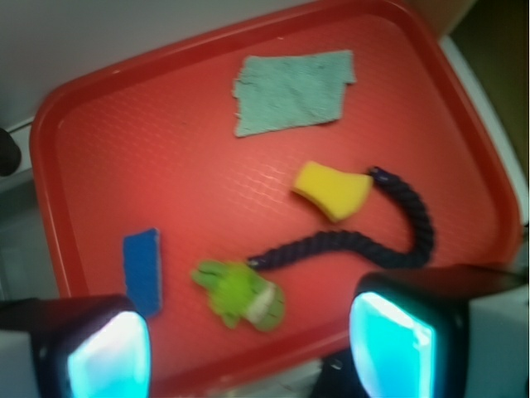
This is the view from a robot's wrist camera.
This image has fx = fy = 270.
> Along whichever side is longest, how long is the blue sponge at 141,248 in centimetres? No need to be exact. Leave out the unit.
7
